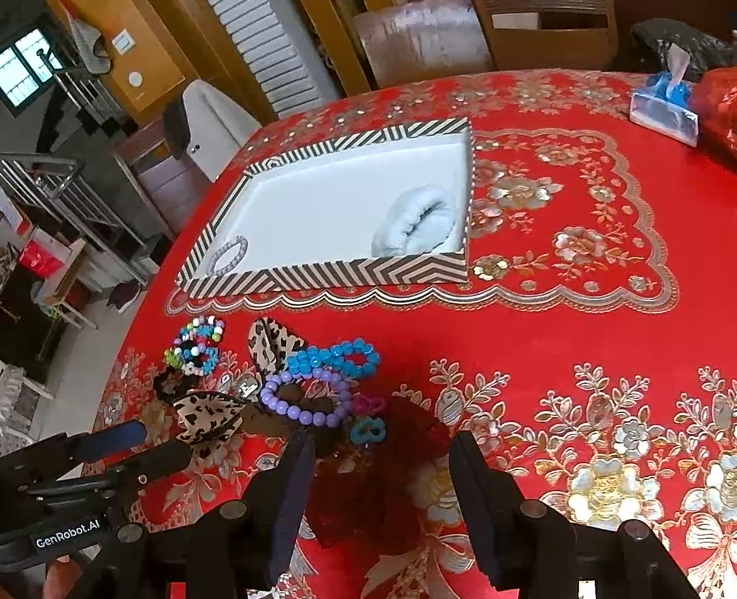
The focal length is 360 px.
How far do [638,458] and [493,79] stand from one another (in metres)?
0.611

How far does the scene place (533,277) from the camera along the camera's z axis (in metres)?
0.266

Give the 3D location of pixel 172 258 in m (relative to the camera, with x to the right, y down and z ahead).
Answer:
(-0.308, -0.074, 0.509)

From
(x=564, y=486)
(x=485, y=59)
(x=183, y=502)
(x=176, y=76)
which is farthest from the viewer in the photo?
(x=176, y=76)

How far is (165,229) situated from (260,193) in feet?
2.630

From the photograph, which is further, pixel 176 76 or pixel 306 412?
pixel 176 76

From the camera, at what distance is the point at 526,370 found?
225mm

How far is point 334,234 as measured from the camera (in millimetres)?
376

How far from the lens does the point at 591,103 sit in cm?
40.1

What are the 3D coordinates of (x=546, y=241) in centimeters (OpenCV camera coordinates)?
(15.2, -5.4, 28.2)

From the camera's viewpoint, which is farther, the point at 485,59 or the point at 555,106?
the point at 485,59

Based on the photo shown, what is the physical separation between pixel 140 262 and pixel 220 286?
217.3 centimetres

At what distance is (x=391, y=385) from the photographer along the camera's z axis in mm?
254

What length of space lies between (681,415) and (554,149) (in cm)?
31.7

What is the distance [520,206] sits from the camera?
12.49 inches

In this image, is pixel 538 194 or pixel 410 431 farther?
pixel 538 194

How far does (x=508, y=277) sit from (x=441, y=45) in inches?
35.56

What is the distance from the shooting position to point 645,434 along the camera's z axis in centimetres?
16.7

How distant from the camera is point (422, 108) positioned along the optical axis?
51.4 centimetres

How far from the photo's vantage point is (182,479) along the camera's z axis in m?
0.265

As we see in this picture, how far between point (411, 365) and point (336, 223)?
0.636 ft

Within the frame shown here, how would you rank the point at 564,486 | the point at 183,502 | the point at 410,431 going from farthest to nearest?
the point at 183,502 → the point at 410,431 → the point at 564,486

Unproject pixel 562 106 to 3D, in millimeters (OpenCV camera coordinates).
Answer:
(273, -291, 412)
